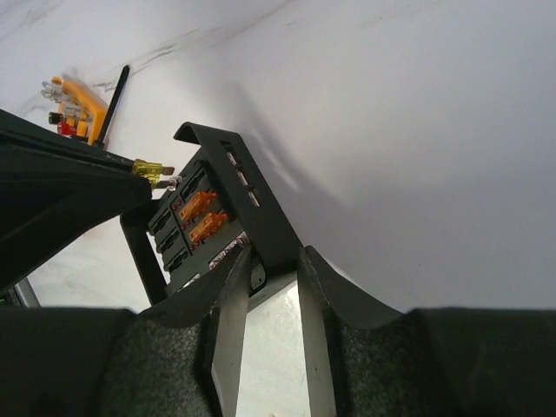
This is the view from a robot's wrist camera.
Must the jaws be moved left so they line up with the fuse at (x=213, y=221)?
Yes.
